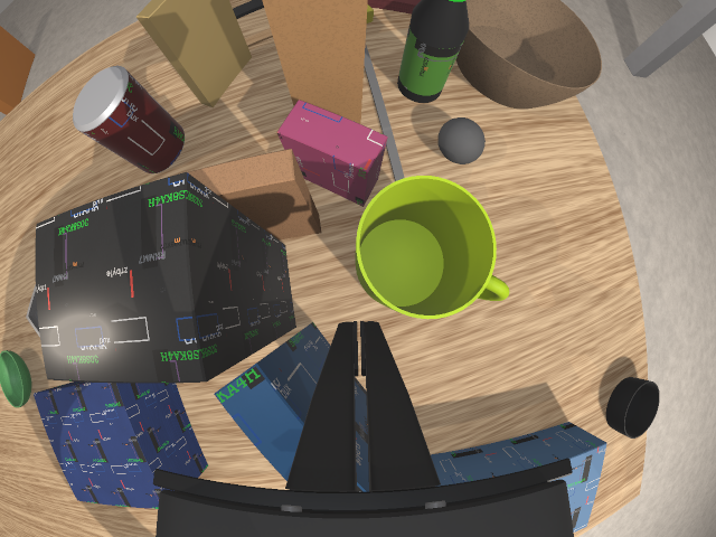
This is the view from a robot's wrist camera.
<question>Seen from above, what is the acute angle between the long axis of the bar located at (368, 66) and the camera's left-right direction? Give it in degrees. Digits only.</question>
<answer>78</answer>
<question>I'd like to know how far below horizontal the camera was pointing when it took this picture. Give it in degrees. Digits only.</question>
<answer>86</answer>
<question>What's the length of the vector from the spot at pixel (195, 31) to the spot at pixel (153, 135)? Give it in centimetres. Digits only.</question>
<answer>10.5</answer>
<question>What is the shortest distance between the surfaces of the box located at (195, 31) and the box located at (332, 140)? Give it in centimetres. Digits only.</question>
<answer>13.1</answer>
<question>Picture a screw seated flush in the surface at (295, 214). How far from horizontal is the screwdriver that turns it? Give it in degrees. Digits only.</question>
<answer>0</answer>
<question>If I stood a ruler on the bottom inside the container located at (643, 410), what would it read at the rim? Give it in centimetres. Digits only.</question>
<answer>3.4</answer>
